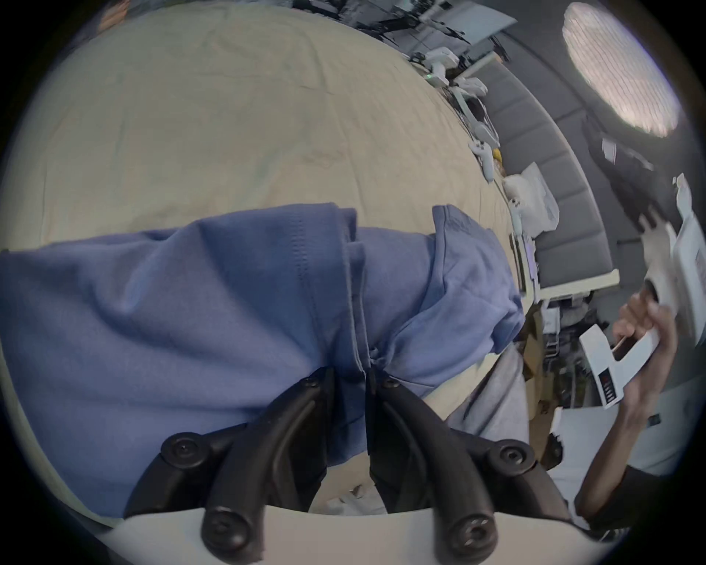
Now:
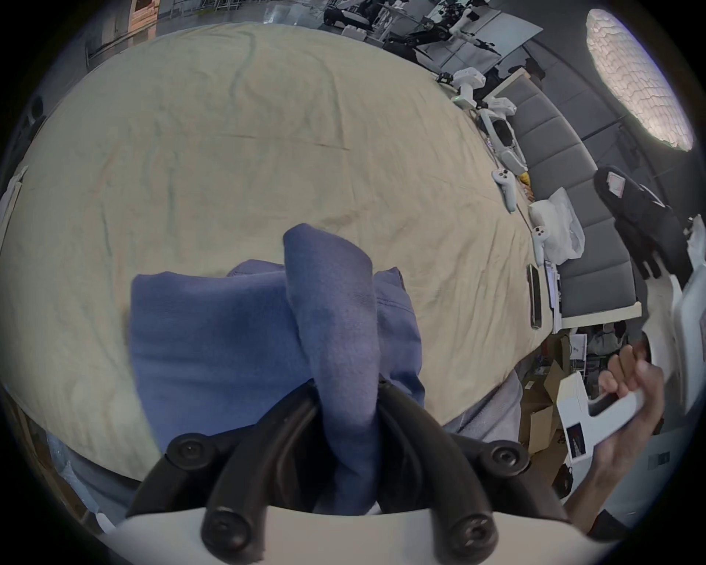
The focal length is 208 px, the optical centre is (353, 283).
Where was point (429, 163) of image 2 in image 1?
[414, 122]
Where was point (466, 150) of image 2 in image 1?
[444, 120]
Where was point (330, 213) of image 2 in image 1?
[319, 146]
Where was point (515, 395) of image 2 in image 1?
[516, 363]
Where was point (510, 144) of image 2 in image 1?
[482, 120]
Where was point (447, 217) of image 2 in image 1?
[438, 173]
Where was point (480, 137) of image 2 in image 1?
[454, 112]
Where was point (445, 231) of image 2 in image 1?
[438, 186]
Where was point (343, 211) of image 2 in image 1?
[333, 146]
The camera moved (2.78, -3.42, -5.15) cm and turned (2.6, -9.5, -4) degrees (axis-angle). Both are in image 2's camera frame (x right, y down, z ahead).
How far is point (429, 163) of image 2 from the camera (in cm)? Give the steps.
In image 1: (414, 122)
Lens distortion: too large to triangulate
Estimated depth ≈ 30.6 cm
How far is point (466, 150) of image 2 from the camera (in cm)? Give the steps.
In image 1: (444, 120)
Lens distortion: too large to triangulate
Estimated depth ≈ 40.3 cm
